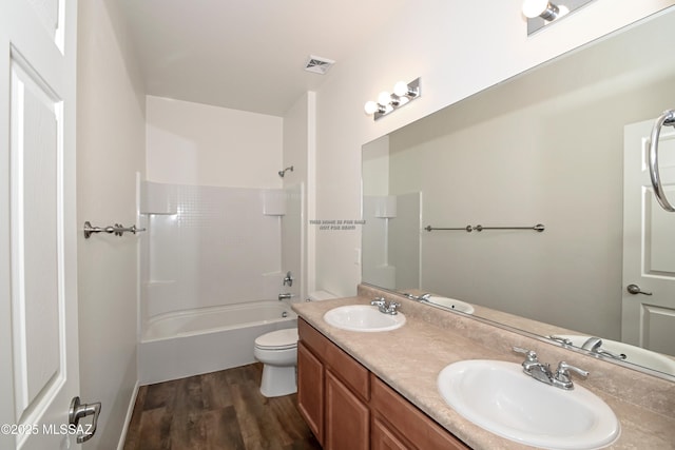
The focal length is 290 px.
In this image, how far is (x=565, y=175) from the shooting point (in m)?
1.06

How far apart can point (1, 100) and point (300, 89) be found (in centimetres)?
263

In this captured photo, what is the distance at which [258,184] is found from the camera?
360cm

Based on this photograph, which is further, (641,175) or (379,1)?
(379,1)

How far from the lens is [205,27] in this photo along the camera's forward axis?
1920mm

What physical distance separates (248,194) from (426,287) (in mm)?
2552

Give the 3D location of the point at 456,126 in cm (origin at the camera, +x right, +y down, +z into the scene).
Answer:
(59, -49, 145)

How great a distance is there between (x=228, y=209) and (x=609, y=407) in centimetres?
339

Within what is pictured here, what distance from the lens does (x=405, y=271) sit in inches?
70.9

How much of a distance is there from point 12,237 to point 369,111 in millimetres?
1819

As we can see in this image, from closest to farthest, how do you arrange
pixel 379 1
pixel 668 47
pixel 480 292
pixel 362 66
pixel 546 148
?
pixel 668 47 < pixel 546 148 < pixel 480 292 < pixel 379 1 < pixel 362 66

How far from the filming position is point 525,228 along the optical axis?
3.88 feet

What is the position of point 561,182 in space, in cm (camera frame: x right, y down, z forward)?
(82, -15, 107)

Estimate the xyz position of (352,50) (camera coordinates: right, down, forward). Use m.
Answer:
(0.11, -1.30, 2.16)

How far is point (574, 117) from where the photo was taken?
1.03m

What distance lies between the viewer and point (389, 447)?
1.01m

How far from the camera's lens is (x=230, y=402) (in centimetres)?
225

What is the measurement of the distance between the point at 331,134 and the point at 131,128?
1.56 m

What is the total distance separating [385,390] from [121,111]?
7.27 feet

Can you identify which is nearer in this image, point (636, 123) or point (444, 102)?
point (636, 123)

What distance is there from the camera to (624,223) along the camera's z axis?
909 millimetres

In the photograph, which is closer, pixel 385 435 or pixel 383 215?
pixel 385 435

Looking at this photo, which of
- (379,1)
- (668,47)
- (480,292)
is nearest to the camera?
(668,47)
